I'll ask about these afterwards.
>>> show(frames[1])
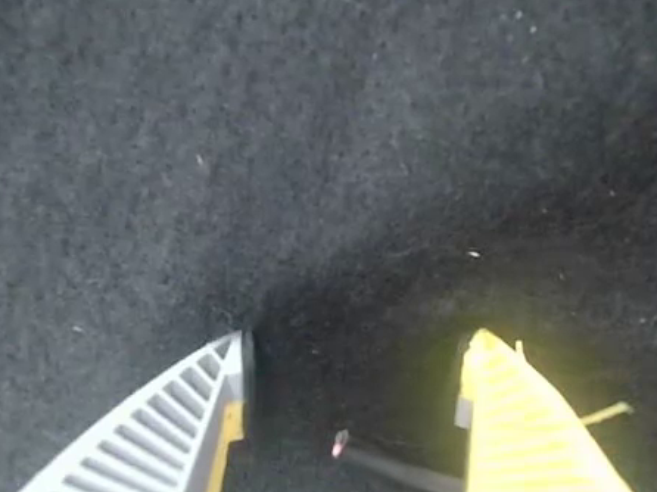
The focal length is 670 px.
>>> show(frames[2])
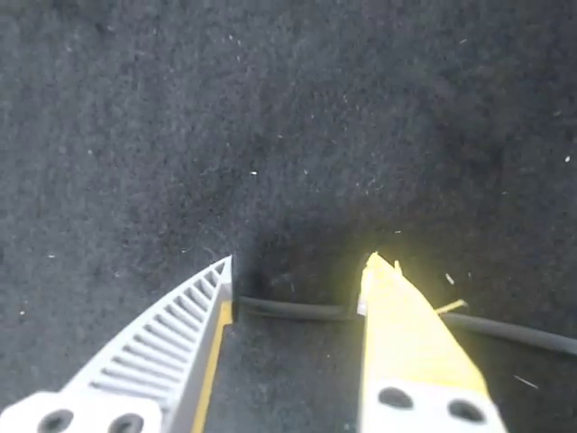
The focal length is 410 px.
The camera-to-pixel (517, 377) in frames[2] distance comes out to 125 mm.
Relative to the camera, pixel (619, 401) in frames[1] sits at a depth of 121 mm.
